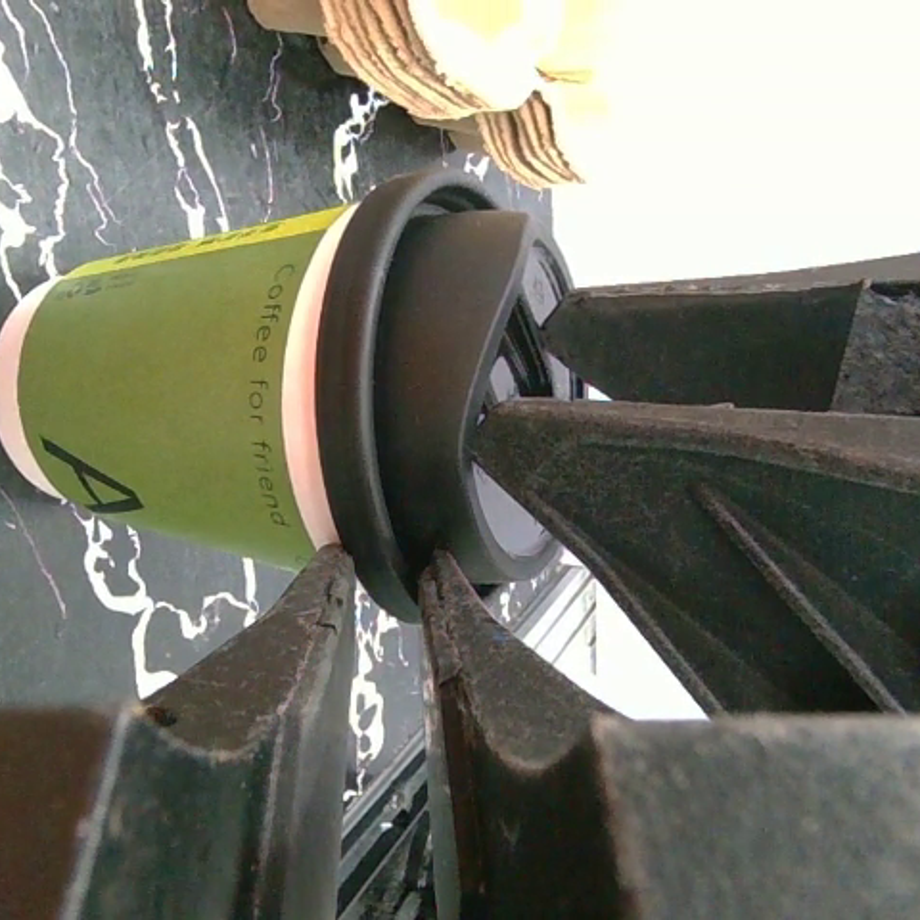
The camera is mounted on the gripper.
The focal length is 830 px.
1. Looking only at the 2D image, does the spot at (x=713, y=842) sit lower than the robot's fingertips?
yes
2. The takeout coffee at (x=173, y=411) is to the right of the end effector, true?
no
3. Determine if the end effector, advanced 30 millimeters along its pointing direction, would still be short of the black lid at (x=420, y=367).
no
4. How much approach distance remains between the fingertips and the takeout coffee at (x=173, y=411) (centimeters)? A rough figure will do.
approximately 2 centimeters
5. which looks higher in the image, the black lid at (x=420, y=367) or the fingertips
the black lid at (x=420, y=367)
